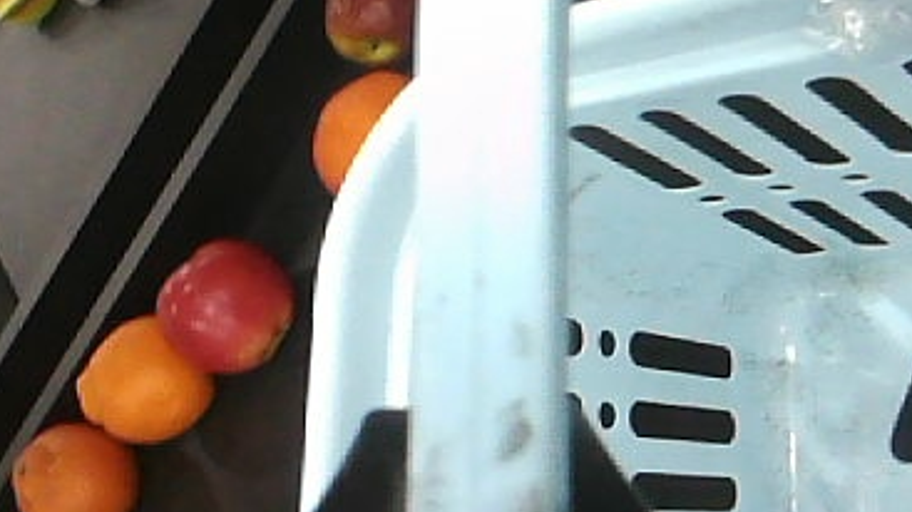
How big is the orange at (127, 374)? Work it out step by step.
Physical size ~ 8.8 cm
Endpoints: (99, 343), (180, 431)
Apparent size = sqrt((180 - 99)**2 + (431 - 343)**2) = 120 px
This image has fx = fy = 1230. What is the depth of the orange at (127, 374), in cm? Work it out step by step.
Distance from the camera = focal length * physical size / apparent size = 1230 * 8.8 / 120 = 90.2 cm
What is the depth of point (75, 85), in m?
1.274
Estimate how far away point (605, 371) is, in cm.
28.5
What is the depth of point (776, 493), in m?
0.316
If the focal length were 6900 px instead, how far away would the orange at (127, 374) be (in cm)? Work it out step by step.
Distance from the camera = focal length * physical size / apparent size = 6900 * 8.8 / 120 = 506.0 cm
